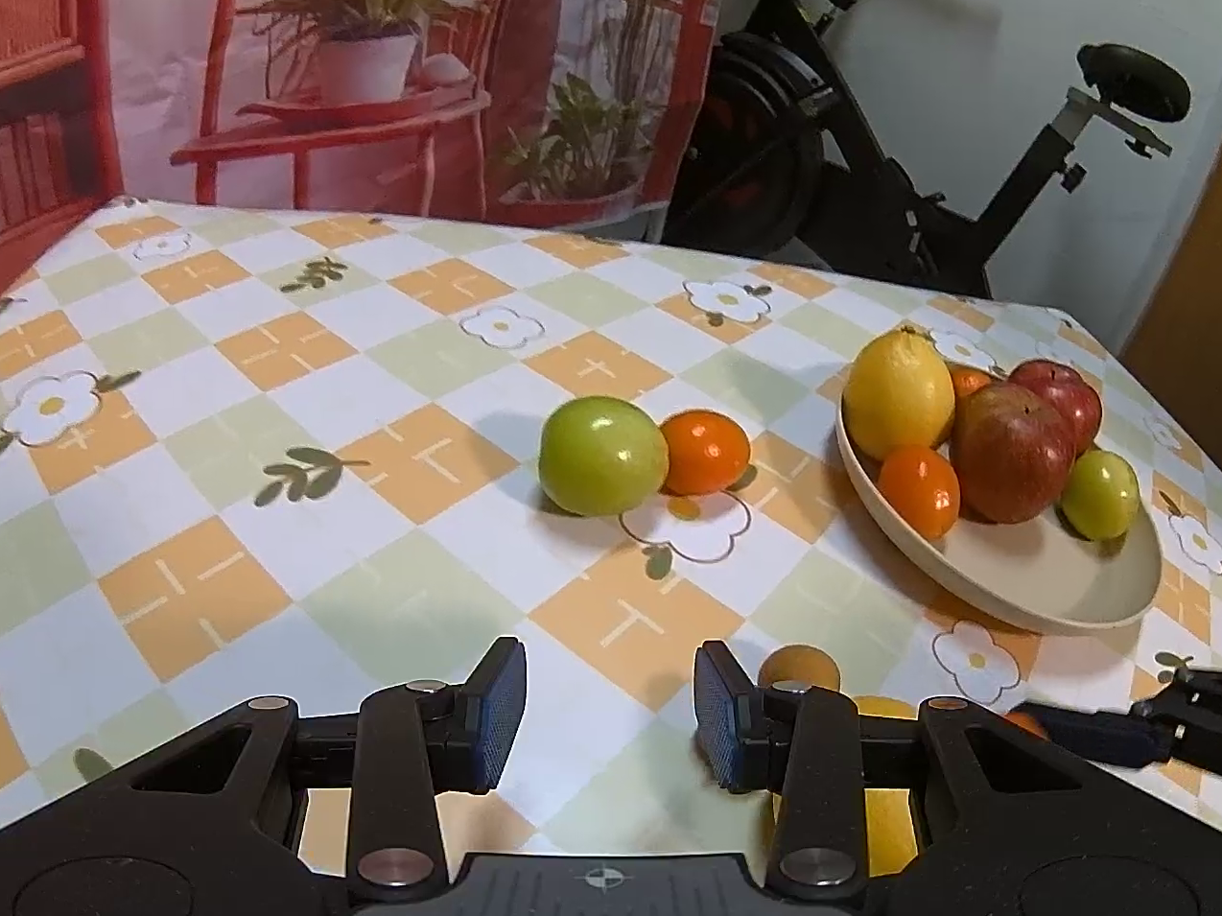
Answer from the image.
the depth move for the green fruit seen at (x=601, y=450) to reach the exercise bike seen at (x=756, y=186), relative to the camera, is farther
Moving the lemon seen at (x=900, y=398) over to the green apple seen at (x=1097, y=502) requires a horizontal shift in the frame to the right.
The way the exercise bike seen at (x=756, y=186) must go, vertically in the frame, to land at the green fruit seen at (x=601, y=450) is down.
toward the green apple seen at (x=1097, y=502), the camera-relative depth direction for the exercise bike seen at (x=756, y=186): closer
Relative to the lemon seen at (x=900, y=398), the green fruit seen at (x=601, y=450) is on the left in the image.
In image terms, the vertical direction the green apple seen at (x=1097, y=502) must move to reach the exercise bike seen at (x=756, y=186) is up.
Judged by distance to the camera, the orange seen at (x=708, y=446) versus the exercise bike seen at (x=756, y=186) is closer.
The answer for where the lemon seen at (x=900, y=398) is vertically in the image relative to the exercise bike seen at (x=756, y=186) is down.
